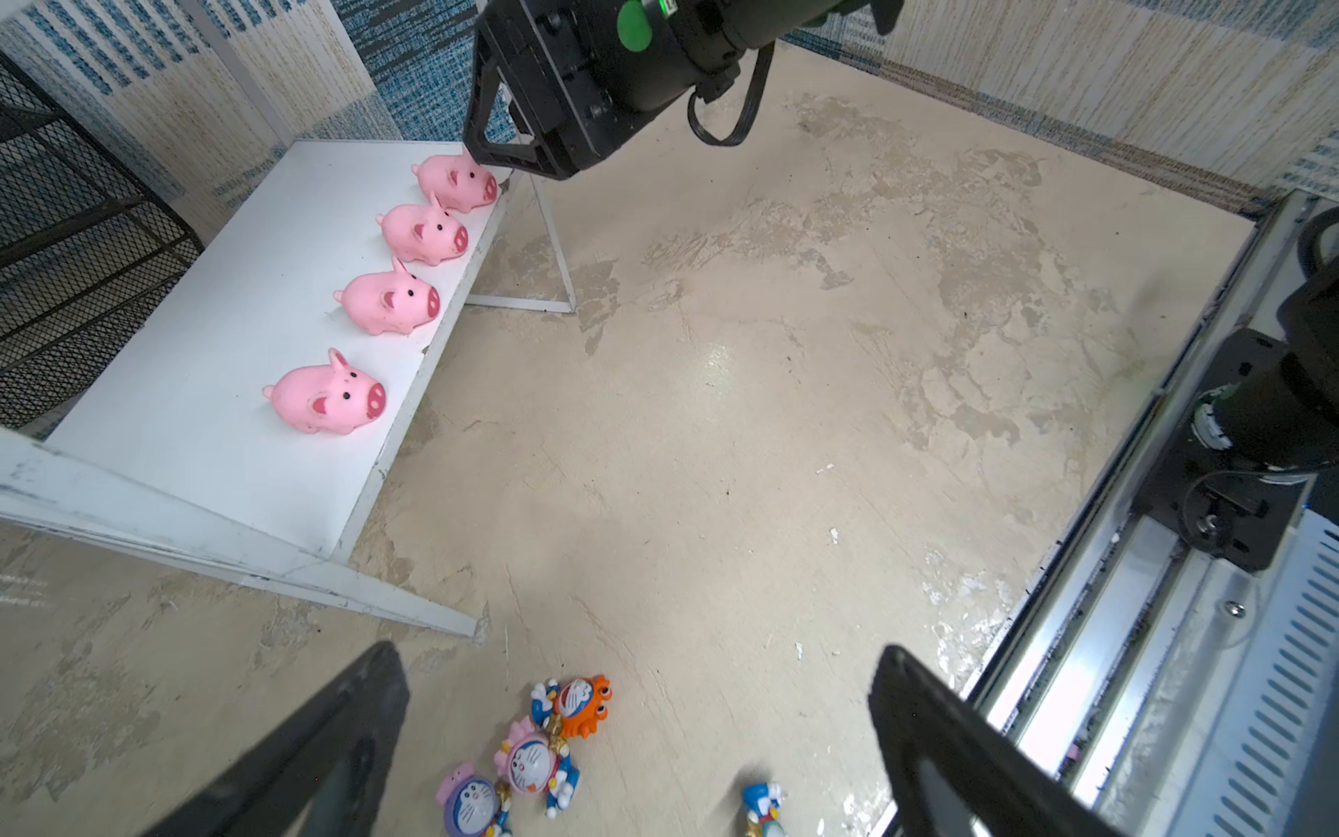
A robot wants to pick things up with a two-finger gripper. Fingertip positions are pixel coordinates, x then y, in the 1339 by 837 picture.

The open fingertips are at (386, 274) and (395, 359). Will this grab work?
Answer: Yes

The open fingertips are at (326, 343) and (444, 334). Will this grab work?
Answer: No

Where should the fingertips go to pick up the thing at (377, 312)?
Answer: [[327, 340], [462, 287]]

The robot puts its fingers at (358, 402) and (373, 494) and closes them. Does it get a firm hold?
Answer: No

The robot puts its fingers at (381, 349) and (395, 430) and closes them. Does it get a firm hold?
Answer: No

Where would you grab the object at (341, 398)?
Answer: [[252, 409], [414, 405]]

